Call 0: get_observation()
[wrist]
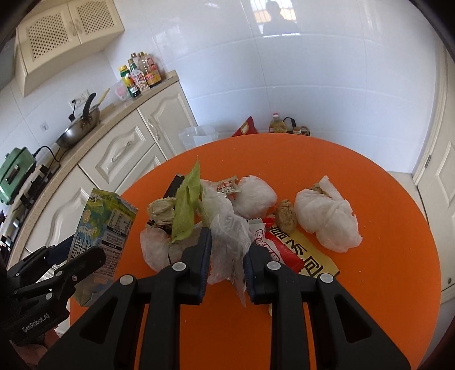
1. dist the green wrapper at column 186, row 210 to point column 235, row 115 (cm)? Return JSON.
{"value_cm": 110}
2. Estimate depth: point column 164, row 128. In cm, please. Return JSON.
{"value_cm": 96}
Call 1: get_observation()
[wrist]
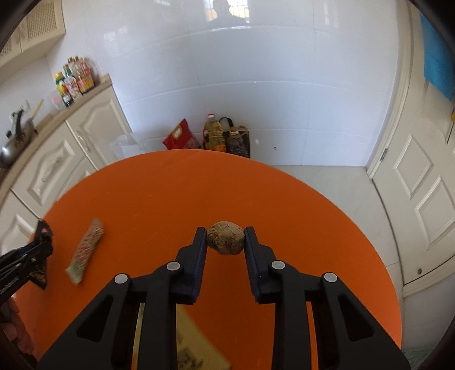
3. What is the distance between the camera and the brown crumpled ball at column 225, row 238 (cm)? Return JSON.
{"value_cm": 10}
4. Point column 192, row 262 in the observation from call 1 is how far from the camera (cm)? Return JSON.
{"value_cm": 8}
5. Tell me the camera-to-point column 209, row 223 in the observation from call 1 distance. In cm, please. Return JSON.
{"value_cm": 16}
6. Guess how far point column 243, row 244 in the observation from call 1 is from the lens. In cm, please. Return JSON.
{"value_cm": 11}
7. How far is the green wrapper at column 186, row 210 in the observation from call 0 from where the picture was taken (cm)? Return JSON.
{"value_cm": 14}
